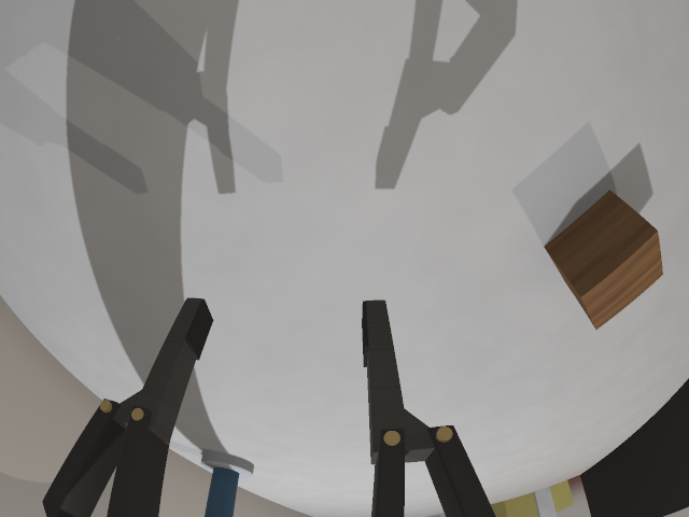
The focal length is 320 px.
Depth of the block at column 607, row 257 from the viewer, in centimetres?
13.0 centimetres
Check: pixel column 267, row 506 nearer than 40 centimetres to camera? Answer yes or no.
No
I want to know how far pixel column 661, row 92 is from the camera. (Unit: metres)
0.102 metres
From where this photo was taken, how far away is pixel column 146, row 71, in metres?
0.112 metres
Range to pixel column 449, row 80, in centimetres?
11.9 centimetres
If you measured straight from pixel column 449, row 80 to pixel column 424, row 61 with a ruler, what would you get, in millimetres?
14 millimetres
